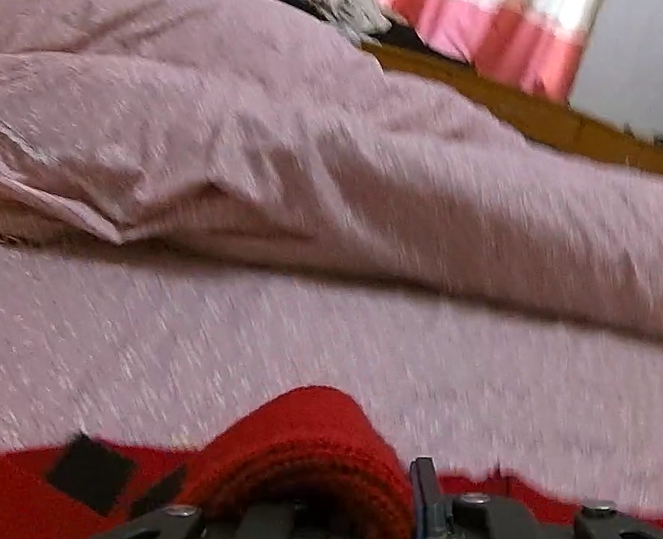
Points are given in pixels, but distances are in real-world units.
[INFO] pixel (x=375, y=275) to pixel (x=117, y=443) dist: 36.9 centimeters
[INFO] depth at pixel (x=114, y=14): 92.9 centimeters
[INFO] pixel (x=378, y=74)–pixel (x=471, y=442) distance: 82.3 centimeters
